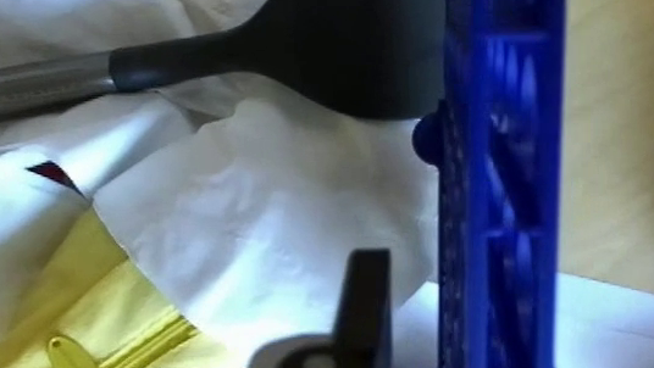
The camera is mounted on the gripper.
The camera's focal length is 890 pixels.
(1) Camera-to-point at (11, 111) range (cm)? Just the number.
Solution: 39.1
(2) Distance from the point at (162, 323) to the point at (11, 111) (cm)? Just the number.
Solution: 10.9
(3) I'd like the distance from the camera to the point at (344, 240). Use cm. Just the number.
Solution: 36.0
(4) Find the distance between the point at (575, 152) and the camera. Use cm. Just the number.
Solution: 40.3
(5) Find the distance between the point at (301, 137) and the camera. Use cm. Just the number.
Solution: 36.9
